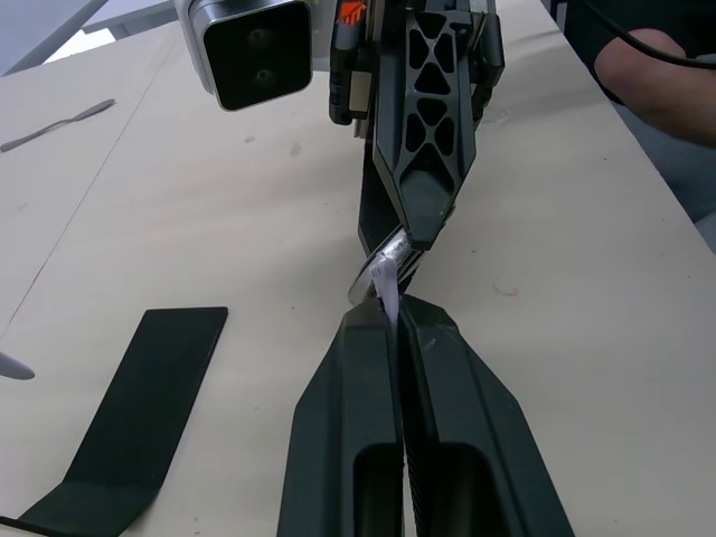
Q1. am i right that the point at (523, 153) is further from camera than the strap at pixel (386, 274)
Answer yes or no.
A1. yes

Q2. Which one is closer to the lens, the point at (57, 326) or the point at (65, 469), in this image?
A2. the point at (65, 469)

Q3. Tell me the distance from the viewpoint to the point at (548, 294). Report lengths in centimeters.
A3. ~19.4 cm

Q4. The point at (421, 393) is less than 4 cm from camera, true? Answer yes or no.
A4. no

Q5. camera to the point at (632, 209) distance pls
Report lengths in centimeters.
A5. ~21.2 cm

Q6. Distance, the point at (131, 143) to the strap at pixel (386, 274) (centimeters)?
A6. ~39.6 cm

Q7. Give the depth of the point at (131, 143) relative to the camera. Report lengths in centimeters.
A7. ~40.9 cm

